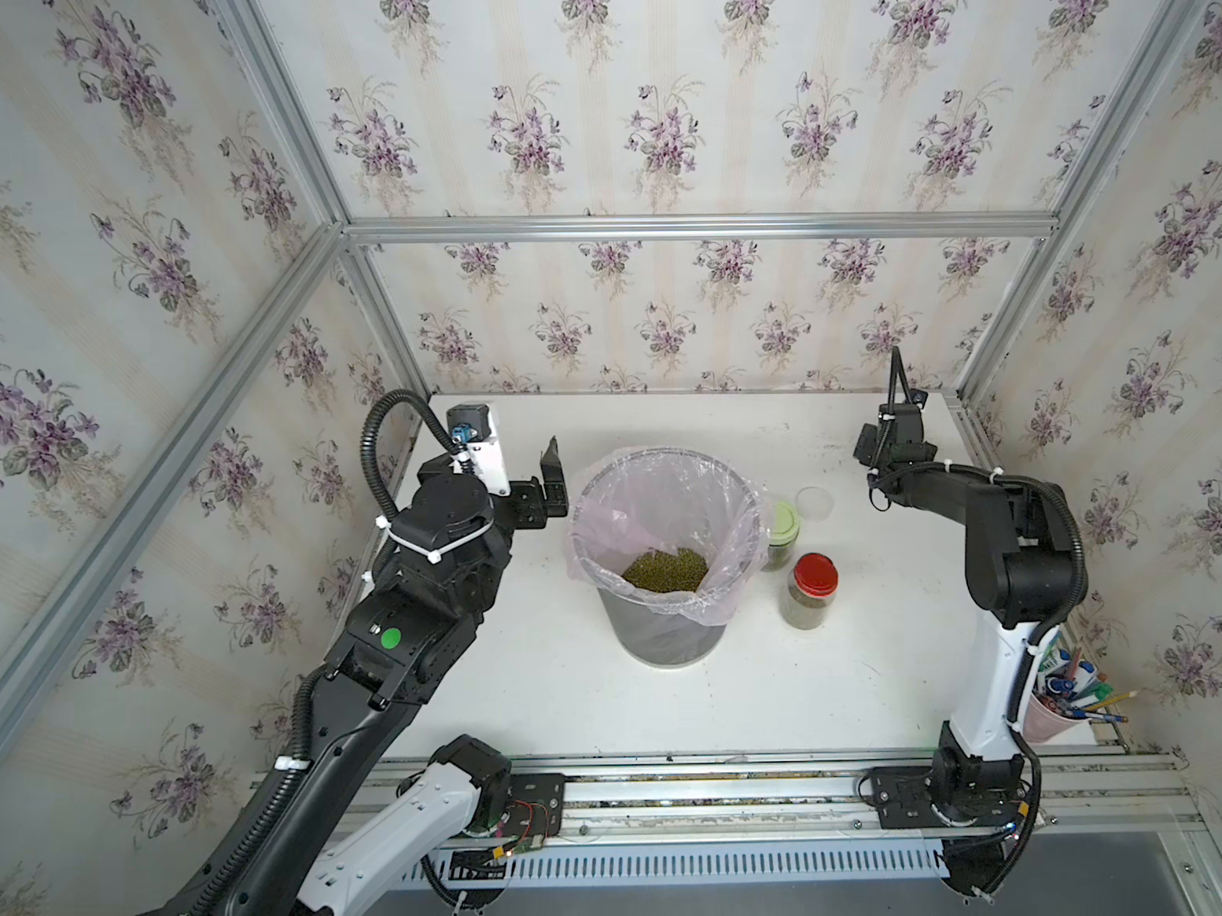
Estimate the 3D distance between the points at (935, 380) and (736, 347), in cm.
45.7
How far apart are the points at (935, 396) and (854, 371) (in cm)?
19.0
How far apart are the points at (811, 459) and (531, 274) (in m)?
0.64
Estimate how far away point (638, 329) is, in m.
1.16
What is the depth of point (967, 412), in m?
1.28
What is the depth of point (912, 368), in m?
1.25
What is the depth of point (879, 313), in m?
1.15
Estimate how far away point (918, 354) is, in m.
1.22
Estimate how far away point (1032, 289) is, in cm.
105.6
